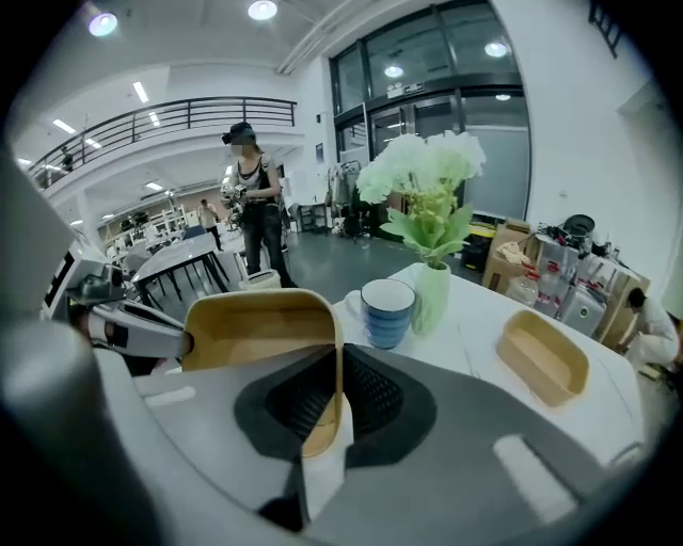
Q1. Guess how far the spot at column 473, row 266 is from the lens. Reply in plain English.
A1. That's 179.2 centimeters.

Q2. Which is further off, the spot at column 363, row 145 or the spot at column 433, row 260? Reply in plain English.
A2. My answer is the spot at column 363, row 145.

Q3. Looking at this photo, what's the depth of the spot at column 476, row 343? Reply in plain English.
A3. Close to 21.2 centimeters.

Q4. For this image, determine the depth of the spot at column 429, row 362. Reply in plain English.
A4. It's 20.3 centimeters away.

Q5. Work out how far the spot at column 438, row 205 is from the camera's viewpoint. Reply in plain English.
A5. Depth: 15.4 centimeters.

